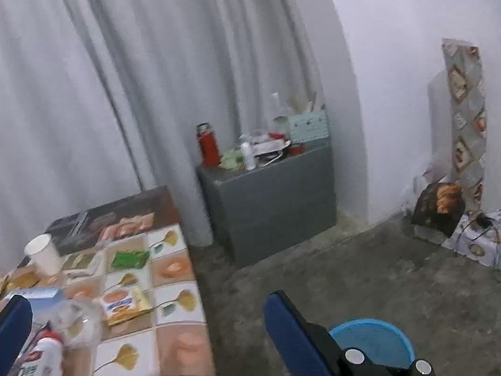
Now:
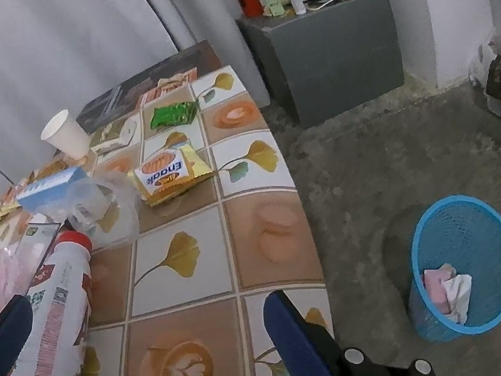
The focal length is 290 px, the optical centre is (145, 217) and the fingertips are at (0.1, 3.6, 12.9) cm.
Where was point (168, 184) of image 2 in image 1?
[121, 312]
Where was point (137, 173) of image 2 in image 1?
[100, 301]
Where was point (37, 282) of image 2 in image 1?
[30, 360]
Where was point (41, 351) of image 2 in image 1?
out of view
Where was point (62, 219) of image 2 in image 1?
[44, 322]
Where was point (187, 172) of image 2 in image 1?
[135, 306]
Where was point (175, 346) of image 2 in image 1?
out of view
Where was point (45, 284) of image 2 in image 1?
[37, 362]
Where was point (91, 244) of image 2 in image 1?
[63, 342]
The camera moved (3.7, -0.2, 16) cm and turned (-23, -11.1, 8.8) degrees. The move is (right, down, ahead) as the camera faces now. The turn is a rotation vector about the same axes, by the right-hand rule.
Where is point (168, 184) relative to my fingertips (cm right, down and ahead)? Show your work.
Same point in image 1: (121, 312)
Lens distortion: small
Without the rotation = (121, 312) rotated by (23, 11.1, -8.8) degrees = (183, 191)
Parallax in x = 183 - 168 = 15 px
Pixels from centre = 183 - 145 = 38 px
Depth = (focal length × move right - pixels from centre × move ahead) / parallax = (290 × 3.7 - 38 × 16) / 15 = (1073 - 608) / 15 = 465 / 15 = 31.0 cm
Right of the camera = (x - centre x) × depth / focal length = (168 - 145) × 31.0 / 290 = 2.5 cm
Down from the camera = (y - centre y) × depth / focal length = (184 - 217) × 31.0 / 290 = -3.5 cm
Offset = (right, down, depth) - fingertips = (2.5, -3.5, 31.0) - (0.1, 3.6, 12.9) = (2.4, -7.1, 18.1) cm
Would the fingertips close on that exact spot? no
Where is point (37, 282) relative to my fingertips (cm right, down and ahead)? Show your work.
Same point in image 1: (30, 360)
Lens distortion: too large to triangulate
Depth ≈ 25.0 cm
Right of the camera ≈ -10.0 cm
Down from the camera ≈ 6.0 cm
Offset = (right, down, depth) - fingertips = (-10.0, 6.0, 25.0) - (0.1, 3.6, 12.9) = (-10.1, 2.4, 12.1) cm
Would the fingertips close on that exact spot? no
